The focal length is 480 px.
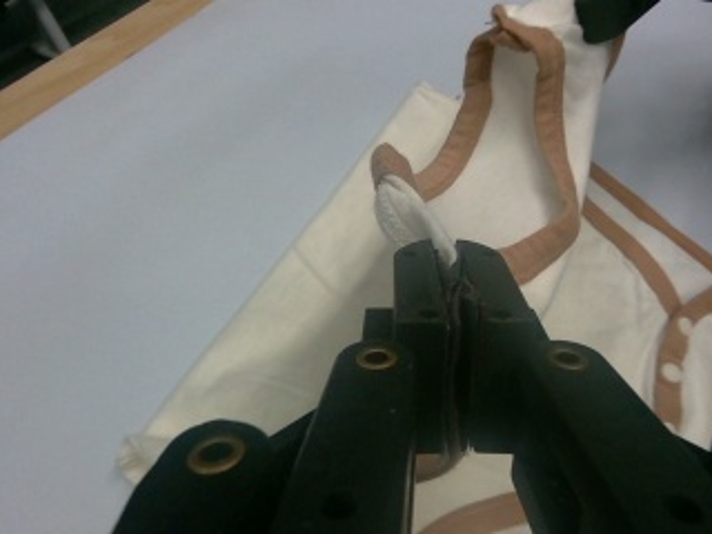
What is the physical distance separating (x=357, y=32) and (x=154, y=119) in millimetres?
179

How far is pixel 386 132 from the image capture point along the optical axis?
319mm

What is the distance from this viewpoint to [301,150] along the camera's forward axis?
321mm

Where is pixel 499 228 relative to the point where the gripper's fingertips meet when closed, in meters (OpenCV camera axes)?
(0.025, -0.020, 0.033)

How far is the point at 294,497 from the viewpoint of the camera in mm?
52

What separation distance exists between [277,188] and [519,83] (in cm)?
17.0

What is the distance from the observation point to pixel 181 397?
22.4 cm

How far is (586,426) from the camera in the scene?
2.28 inches

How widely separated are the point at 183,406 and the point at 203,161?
0.549 ft

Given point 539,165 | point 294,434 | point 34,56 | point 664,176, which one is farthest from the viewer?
point 34,56

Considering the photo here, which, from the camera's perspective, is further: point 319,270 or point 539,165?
point 319,270

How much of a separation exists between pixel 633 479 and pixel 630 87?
0.363 metres

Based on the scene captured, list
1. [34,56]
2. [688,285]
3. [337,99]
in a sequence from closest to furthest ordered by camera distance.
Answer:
[688,285] → [337,99] → [34,56]

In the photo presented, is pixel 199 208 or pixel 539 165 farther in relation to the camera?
pixel 199 208

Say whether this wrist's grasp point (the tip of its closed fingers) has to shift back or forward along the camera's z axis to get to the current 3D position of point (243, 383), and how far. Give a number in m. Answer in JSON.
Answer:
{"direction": "forward", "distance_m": 0.112}

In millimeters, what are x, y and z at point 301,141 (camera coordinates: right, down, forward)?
(-36, -84, 326)

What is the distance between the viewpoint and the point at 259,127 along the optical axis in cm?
33.9

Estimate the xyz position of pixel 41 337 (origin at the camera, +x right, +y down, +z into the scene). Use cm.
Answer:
(-15.6, 3.5, 25.3)

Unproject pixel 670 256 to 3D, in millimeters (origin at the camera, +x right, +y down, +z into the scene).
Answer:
(165, -5, 239)

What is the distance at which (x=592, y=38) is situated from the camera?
17.0cm

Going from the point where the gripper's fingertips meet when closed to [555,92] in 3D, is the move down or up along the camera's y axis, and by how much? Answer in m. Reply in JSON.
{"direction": "up", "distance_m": 0.070}

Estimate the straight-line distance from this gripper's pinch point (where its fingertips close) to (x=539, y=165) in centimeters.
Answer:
7.9

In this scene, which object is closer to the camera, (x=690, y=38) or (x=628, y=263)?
(x=628, y=263)

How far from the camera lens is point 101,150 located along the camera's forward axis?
34.0 centimetres

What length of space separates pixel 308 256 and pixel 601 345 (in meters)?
0.154

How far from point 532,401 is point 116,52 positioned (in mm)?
516

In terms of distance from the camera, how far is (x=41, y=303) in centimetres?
26.6
